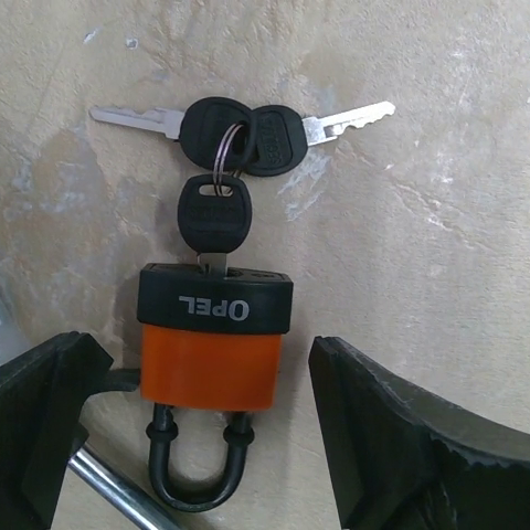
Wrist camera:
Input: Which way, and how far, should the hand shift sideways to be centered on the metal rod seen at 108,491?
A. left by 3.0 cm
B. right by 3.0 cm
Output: A. left by 3.0 cm
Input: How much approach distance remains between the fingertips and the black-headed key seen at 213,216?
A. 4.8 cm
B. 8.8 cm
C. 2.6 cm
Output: C. 2.6 cm
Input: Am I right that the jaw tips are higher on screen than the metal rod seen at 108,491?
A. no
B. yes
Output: B. yes
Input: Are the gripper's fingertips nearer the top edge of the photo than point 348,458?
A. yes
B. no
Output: A. yes
